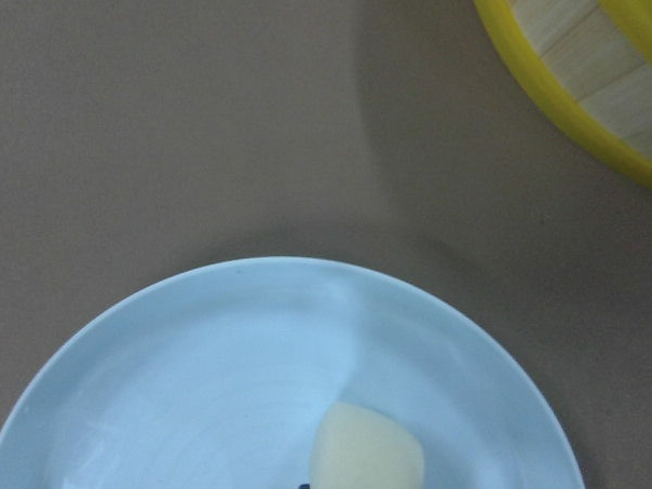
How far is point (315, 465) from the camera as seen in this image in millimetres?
159

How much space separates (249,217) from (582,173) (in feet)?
0.372

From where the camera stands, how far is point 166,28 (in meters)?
0.170

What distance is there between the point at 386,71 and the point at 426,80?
0.014m

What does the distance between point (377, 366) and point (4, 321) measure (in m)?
0.125

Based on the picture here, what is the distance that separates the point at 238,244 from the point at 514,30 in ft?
0.362

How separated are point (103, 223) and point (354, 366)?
96 mm

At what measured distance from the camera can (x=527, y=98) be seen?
17.1cm

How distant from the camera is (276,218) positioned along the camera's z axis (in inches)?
6.66

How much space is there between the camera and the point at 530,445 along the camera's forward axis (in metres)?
0.154

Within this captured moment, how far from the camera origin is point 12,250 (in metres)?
0.168

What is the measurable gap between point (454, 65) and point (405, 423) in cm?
12.0

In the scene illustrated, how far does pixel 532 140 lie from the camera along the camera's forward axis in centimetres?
17.1

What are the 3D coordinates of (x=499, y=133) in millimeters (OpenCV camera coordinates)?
(59, -38, 171)

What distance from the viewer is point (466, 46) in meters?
0.171

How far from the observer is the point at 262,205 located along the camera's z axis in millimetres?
169

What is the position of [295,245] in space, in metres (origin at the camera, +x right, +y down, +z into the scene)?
(-0.010, 0.000, 0.169)

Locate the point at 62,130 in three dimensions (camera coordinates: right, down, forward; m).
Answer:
(-0.089, -0.039, 0.169)
